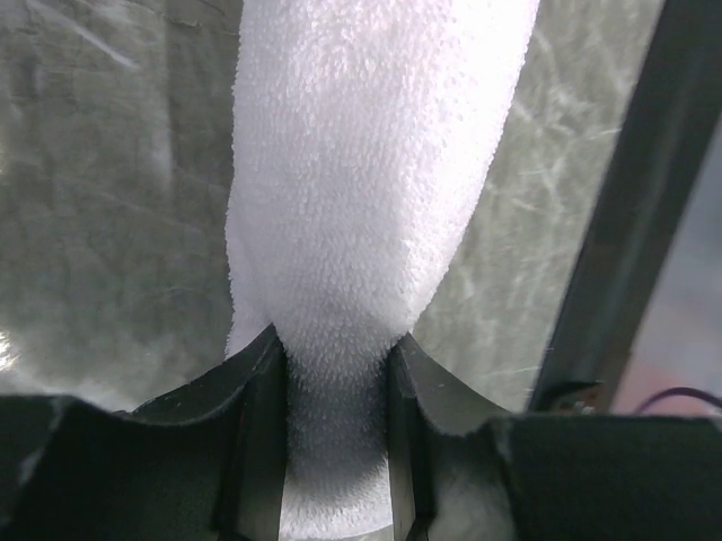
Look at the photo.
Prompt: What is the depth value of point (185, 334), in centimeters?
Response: ~14.8 centimeters.

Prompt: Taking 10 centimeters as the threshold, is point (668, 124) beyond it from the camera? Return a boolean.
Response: True

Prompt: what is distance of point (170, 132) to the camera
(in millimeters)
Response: ~125 millimeters.

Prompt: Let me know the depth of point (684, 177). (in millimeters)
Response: ~305 millimeters.

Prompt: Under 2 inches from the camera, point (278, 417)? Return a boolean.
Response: False

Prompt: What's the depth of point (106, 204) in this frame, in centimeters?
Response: ~12.2 centimeters.

